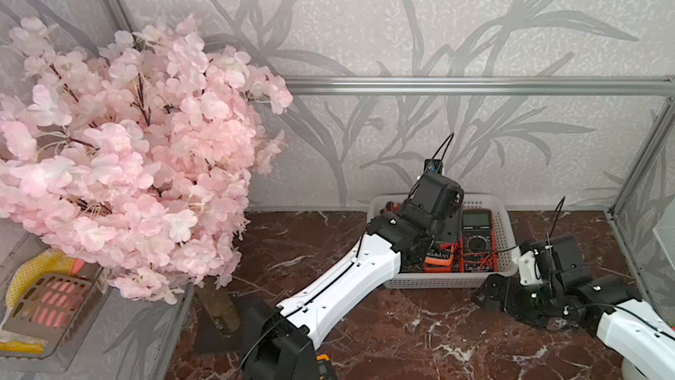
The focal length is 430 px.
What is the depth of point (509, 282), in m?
0.732
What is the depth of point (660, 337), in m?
0.510
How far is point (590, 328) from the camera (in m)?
0.583
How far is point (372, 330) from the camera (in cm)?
99.4
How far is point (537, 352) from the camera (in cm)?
95.5
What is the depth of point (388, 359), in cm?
94.7
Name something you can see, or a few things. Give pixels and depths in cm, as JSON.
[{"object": "pink cherry blossom tree", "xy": [137, 154], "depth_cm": 46.6}, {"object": "tree trunk base plate", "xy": [223, 305], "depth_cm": 90.6}]
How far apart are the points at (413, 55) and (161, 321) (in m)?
0.858
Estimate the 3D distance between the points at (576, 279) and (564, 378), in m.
0.379
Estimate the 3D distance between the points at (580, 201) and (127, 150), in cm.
116.5
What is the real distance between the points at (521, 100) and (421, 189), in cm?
52.6
